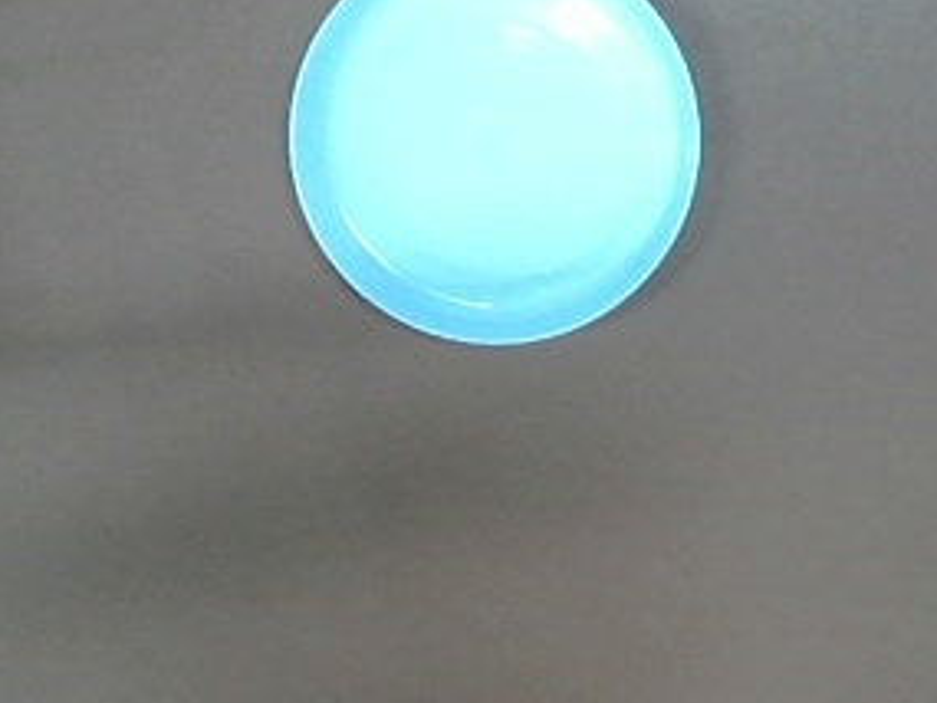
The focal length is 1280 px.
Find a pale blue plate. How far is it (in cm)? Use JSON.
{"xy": [494, 139], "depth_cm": 58.8}
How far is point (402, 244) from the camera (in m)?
0.598
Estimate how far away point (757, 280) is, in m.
0.597
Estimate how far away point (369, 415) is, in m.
0.613
